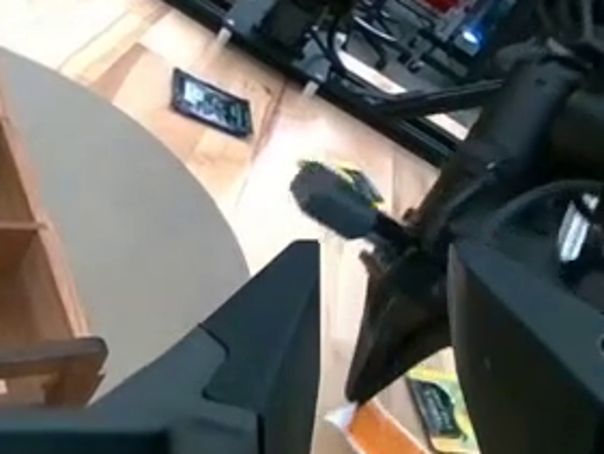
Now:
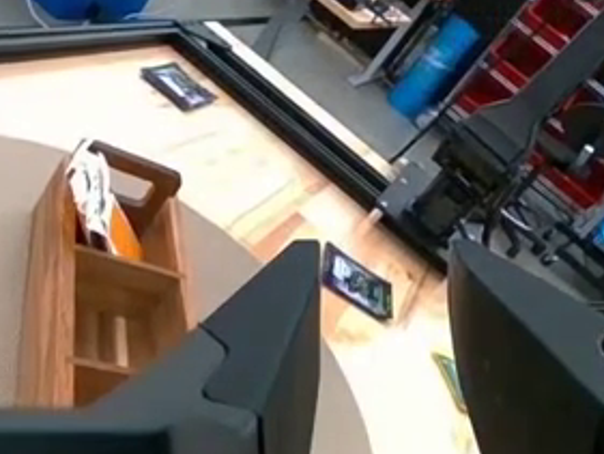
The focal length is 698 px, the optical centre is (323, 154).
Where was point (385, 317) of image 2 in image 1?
[245, 133]
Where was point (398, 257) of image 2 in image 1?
[253, 74]
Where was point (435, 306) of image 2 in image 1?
[299, 117]
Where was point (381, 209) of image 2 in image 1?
[229, 29]
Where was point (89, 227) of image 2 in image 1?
out of view
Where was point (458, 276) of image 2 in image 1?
on the gripper
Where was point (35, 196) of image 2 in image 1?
out of view
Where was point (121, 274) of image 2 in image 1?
out of view
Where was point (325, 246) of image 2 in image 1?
[173, 73]
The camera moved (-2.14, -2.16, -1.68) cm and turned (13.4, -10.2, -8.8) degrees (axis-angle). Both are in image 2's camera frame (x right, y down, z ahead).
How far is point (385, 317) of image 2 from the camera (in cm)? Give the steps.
Match in image 1: (245, 133)
Lens distortion: small
Corrected for the turn = (245, 133) rotated by (-13.4, 10.2, 8.8) degrees = (361, 295)
Shift in x = 361 − 385 = -24 px
Pixels from centre = 361 − 323 = 38 px
Depth = (focal length × move right − pixels from centre × move ahead) ÷ shift = (698 × (-2.14) − 38 × (-1.68)) ÷ (-24) = (-1493.72 − (-63.84)) ÷ (-24) = -1429.88 ÷ (-24) = 59.6 cm
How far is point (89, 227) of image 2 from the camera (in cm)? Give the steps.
Match in image 1: out of view, so can't triangulate
Depth by eye ≈ 37.0 cm
